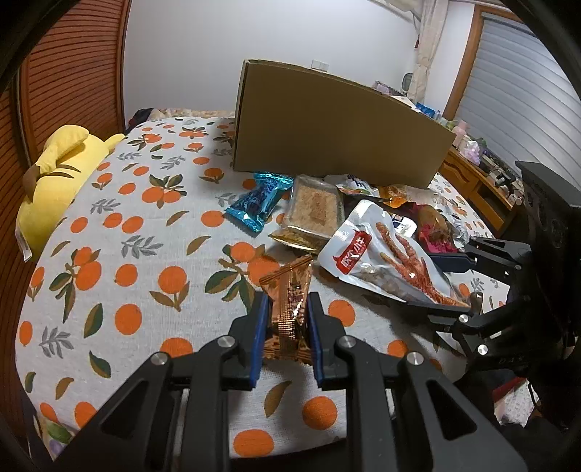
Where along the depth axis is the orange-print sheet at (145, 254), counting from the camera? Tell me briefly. Seen from the camera, the orange-print sheet at (145, 254) lies at a depth of 6 inches.
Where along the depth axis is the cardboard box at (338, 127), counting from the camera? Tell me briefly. Seen from the camera, the cardboard box at (338, 127) lies at a depth of 8 inches.
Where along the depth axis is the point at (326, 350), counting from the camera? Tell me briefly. Seen from the camera, the point at (326, 350) lies at a depth of 3 inches.
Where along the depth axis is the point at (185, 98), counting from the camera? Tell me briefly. Seen from the camera, the point at (185, 98) lies at a depth of 61 inches.
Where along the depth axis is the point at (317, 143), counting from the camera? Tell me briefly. Seen from the camera, the point at (317, 143) lies at a depth of 9 inches.
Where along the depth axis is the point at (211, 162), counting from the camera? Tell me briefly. Seen from the camera, the point at (211, 162) lies at a depth of 10 inches.
